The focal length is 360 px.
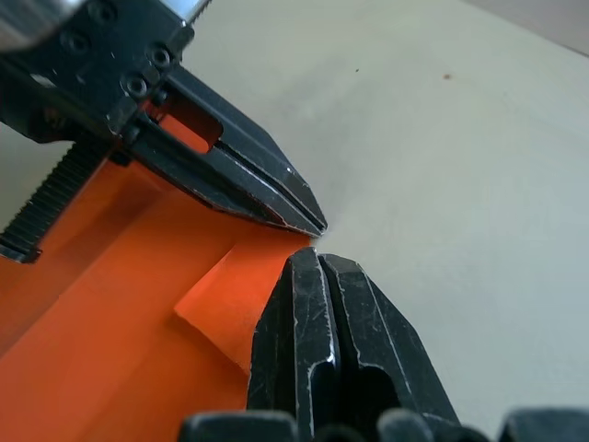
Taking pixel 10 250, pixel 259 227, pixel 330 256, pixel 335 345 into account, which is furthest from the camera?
pixel 259 227

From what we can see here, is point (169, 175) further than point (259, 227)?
No

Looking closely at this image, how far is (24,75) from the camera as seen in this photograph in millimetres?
89

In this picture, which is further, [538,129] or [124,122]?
[538,129]

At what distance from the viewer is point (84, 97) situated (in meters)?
0.094

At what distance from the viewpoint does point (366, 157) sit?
0.161 metres

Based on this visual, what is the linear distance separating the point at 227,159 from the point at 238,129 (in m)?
0.011

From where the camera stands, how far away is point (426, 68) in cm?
19.0

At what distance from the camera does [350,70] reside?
19.0 centimetres

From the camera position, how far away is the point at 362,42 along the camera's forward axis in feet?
0.657

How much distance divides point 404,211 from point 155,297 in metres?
0.103

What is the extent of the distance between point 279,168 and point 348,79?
0.087 meters

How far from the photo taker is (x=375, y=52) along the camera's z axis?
0.644 feet

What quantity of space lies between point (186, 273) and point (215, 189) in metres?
0.038

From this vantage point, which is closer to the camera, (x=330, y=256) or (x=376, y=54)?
(x=330, y=256)

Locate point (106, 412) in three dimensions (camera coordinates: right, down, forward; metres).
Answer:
(-0.063, 0.065, 0.119)

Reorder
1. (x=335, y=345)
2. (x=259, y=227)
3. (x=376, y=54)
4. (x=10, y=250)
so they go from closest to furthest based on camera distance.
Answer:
(x=335, y=345) → (x=10, y=250) → (x=259, y=227) → (x=376, y=54)

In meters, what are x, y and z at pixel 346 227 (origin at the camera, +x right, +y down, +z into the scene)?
(0.021, 0.004, 0.144)

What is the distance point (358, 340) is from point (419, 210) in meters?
0.097

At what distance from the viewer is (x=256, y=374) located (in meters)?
0.060

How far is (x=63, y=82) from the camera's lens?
0.298 feet

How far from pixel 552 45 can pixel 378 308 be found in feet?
0.695

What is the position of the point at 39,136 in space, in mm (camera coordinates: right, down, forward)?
(-83, -27, 116)
